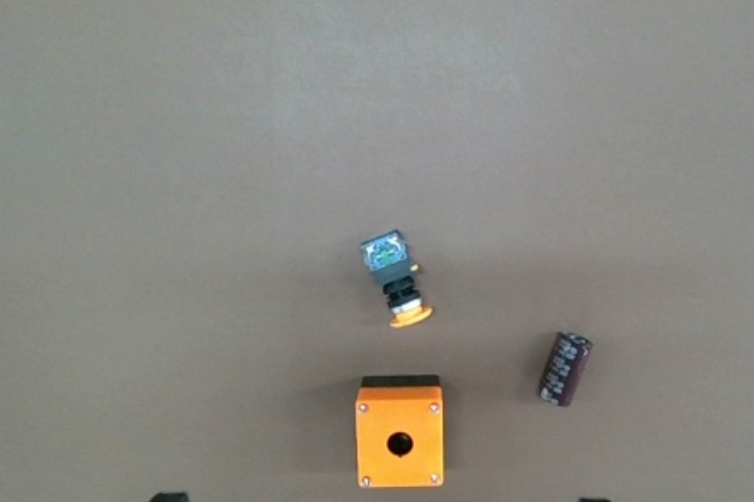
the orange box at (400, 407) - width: 7 centimeters
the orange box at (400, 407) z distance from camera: 54 centimeters
